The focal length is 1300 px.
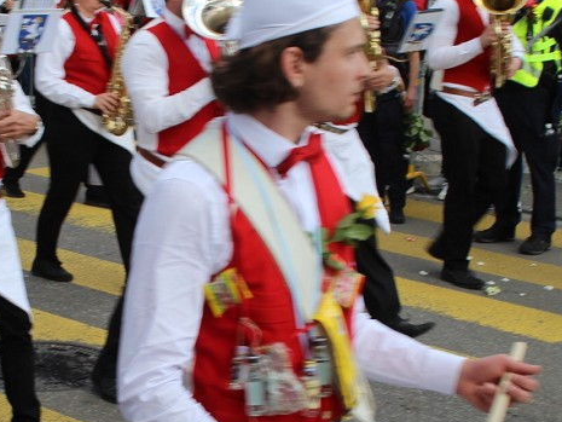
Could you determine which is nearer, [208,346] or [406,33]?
[208,346]

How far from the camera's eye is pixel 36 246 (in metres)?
8.39

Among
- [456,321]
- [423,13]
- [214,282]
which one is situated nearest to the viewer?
[214,282]

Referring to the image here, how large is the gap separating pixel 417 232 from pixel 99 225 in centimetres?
237

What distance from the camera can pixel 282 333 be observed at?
2.65m

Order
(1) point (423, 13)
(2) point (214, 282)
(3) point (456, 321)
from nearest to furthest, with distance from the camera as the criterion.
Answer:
(2) point (214, 282), (3) point (456, 321), (1) point (423, 13)

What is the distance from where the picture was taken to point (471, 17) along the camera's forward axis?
8561 mm

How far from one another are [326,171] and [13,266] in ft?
8.86

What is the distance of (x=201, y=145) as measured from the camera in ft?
8.92

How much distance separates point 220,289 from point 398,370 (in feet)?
1.81

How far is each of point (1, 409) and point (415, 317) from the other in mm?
2704

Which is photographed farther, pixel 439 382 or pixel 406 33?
pixel 406 33

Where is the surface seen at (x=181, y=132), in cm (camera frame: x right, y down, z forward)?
(-47, -37, 614)

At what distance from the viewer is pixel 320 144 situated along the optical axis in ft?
9.41

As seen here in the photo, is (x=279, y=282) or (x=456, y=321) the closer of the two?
(x=279, y=282)

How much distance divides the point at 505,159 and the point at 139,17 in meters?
3.50

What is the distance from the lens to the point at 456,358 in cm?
293

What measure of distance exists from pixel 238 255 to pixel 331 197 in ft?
1.03

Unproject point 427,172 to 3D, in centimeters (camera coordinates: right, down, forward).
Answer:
(127, -33, 1158)

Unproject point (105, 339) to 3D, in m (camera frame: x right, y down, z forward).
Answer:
(-0.94, 0.69, 6.90)

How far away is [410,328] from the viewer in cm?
733

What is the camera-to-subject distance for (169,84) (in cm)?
623

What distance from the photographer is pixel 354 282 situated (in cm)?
281
